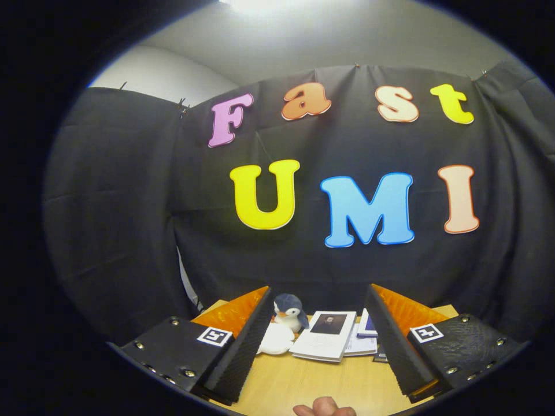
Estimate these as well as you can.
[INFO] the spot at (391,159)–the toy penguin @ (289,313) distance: 26.7 in
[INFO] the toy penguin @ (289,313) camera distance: 19.8 in
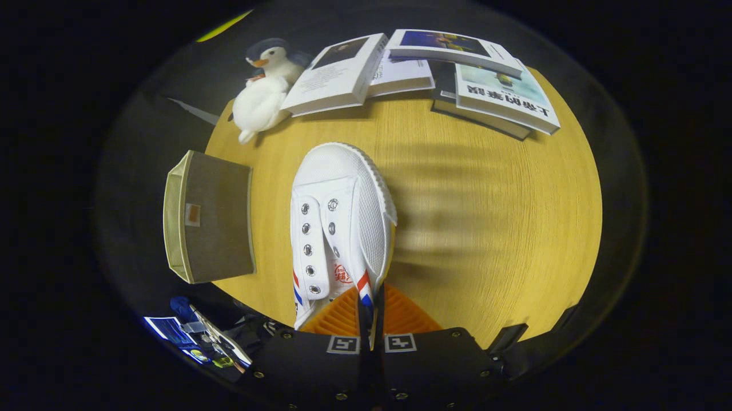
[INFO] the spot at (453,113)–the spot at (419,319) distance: 12.8 in
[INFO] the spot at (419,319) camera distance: 3.4 in
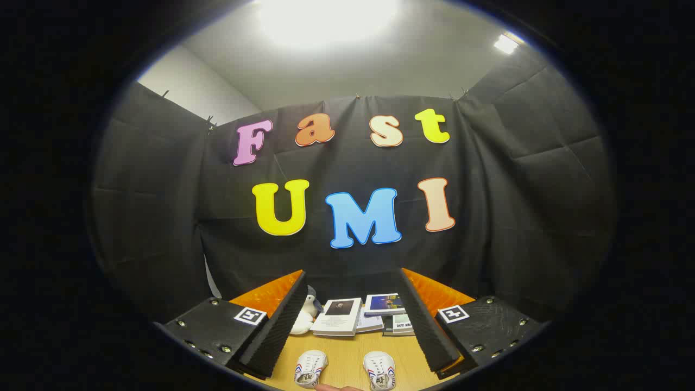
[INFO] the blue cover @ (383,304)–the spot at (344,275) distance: 11.4 in
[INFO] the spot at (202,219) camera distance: 35.3 in
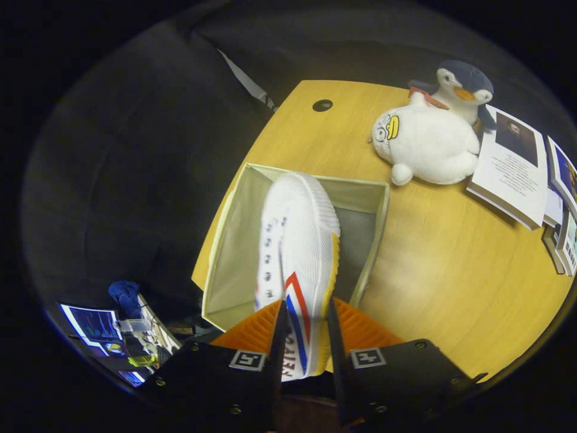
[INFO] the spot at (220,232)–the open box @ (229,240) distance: 0.9 in
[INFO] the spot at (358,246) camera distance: 12.4 in
